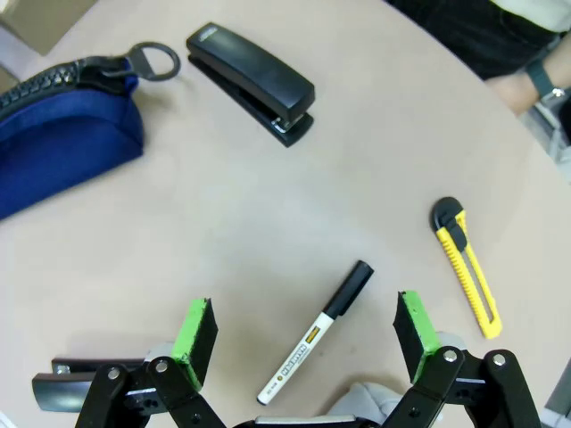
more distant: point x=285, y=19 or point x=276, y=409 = point x=285, y=19
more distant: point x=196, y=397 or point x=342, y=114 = point x=342, y=114
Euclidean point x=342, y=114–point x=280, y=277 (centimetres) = 14.6
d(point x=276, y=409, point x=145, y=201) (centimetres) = 19.9
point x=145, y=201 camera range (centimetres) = 24.0
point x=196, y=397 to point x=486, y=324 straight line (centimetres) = 28.5
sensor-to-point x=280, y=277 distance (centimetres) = 24.6
